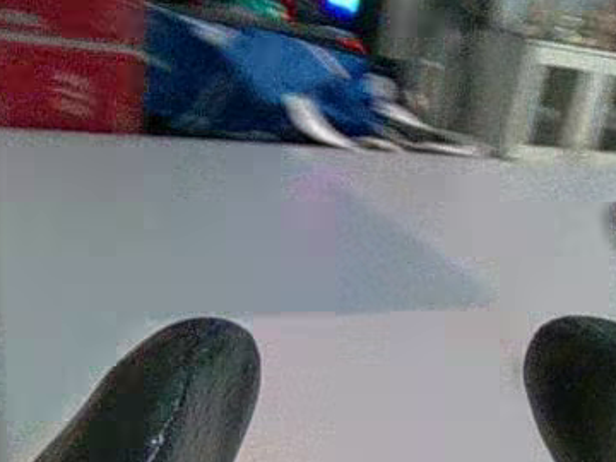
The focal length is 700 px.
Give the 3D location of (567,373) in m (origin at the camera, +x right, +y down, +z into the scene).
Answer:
(0.035, 0.019, 0.091)

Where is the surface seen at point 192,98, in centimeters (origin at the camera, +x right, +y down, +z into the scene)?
(-14.0, -16.0, 87.4)

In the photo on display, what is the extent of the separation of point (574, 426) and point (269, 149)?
2.494 ft

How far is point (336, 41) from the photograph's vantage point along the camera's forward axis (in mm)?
949

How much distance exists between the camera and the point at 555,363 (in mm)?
94

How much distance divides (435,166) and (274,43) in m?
0.255

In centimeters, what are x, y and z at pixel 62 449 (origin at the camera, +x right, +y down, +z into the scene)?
(-2.3, 2.1, 6.7)

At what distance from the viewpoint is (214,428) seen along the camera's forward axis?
0.084m

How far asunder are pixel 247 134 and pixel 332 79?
0.454 feet

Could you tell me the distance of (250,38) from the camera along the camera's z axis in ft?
2.870

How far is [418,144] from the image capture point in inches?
39.23

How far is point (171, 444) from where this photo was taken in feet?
0.221

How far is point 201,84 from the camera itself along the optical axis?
2.864 ft

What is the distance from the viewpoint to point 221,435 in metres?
0.087

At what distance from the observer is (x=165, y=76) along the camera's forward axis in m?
0.863

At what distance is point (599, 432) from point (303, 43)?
0.870 metres
